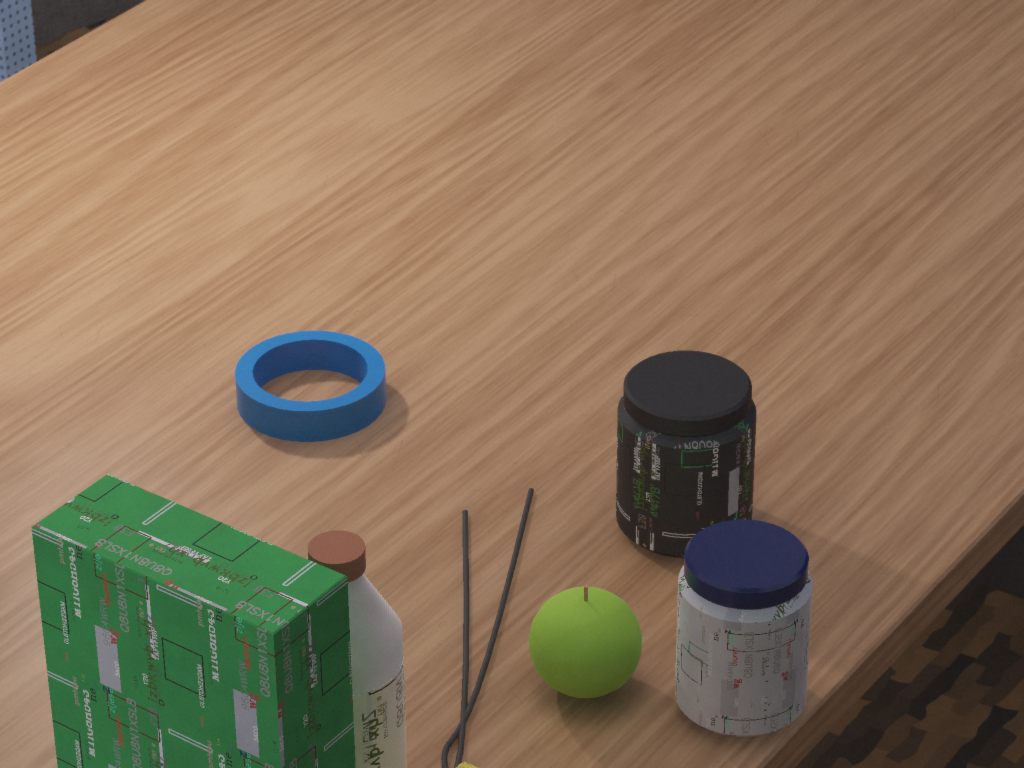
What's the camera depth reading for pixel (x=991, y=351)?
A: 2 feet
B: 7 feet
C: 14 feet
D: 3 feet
B
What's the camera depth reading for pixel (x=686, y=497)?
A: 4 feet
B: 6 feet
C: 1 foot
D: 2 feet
B
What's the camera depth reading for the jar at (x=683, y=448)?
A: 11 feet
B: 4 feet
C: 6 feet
C
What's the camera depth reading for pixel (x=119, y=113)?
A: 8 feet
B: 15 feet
A
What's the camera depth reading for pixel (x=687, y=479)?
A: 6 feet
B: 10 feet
A
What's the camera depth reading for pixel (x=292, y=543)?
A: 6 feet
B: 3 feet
A
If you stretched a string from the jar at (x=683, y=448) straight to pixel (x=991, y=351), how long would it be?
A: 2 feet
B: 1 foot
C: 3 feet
B
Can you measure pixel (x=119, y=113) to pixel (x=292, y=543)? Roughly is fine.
2 feet.
